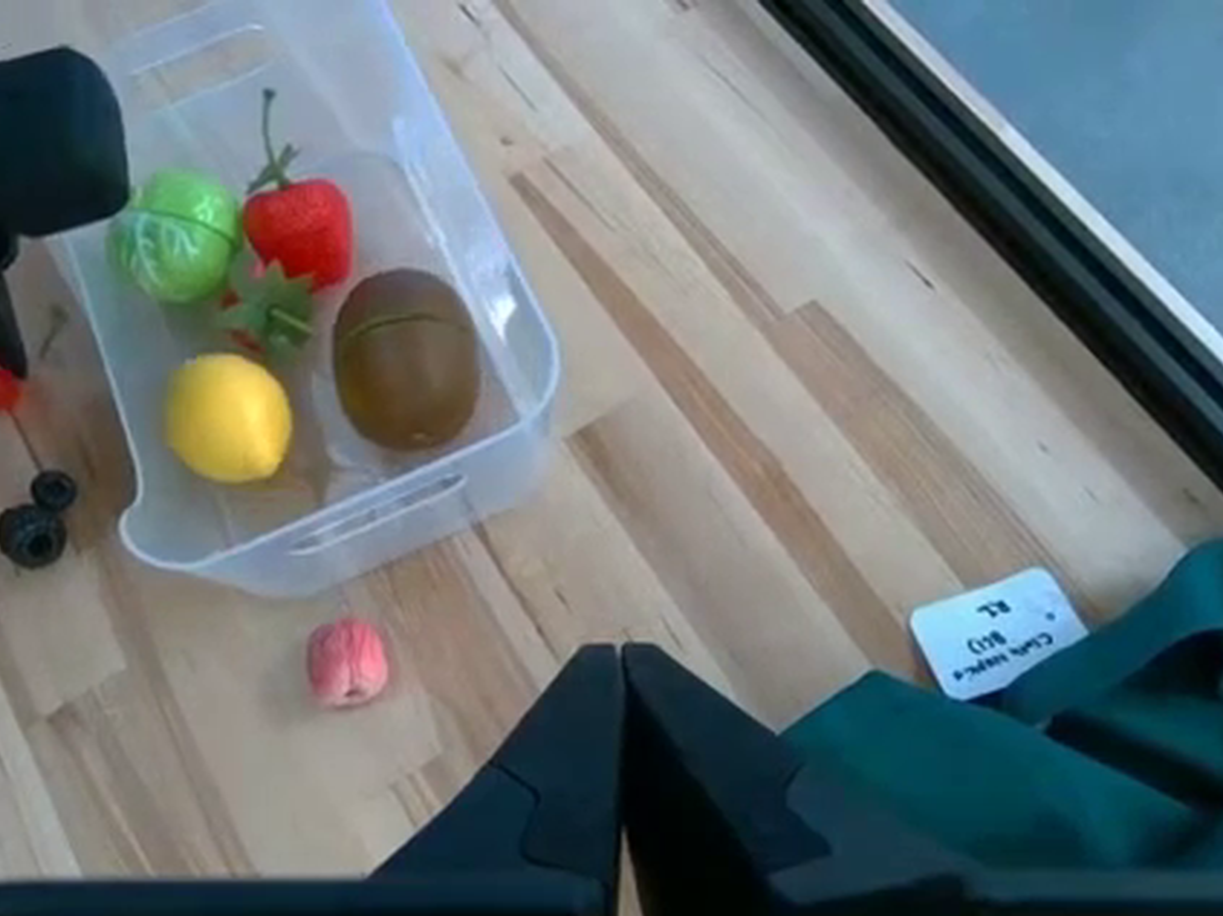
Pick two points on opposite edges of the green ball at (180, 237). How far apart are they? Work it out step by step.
True size ≈ 5.1 cm
Opposite edges: (145, 290), (217, 182)
Size in pixels = √((217 - 145)² + (290 - 182)²) = 130 px
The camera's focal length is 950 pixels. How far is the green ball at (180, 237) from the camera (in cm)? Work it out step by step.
Depth = focal length × true size / size in pixels = 950 × 5.1 / 130 = 37.3 cm
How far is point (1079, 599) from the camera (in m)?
0.334
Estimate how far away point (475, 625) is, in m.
0.343
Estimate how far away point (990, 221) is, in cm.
38.1
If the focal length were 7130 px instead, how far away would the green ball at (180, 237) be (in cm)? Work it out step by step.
Depth = focal length × true size / size in pixels = 7130 × 5.1 / 130 = 279.7 cm
